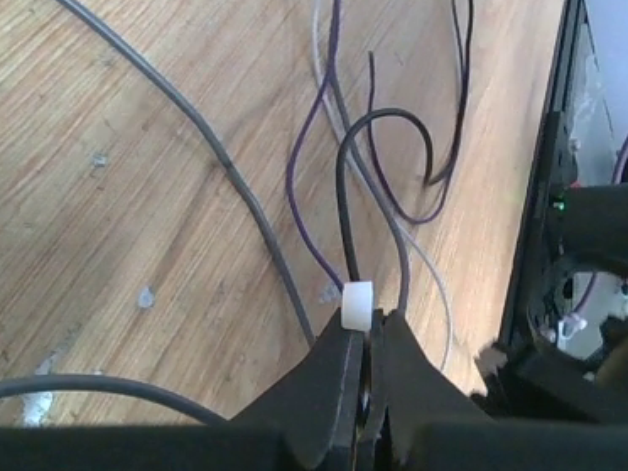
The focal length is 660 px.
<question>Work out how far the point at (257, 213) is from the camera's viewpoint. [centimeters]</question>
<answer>20.4 cm</answer>
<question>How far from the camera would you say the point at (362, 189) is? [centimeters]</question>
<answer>26.2 cm</answer>
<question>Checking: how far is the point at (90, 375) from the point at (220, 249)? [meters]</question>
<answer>0.053 m</answer>
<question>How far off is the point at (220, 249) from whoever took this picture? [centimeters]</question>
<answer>19.1 cm</answer>
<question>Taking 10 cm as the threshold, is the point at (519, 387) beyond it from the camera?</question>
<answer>yes</answer>
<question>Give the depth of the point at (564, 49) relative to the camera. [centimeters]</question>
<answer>57.5 cm</answer>
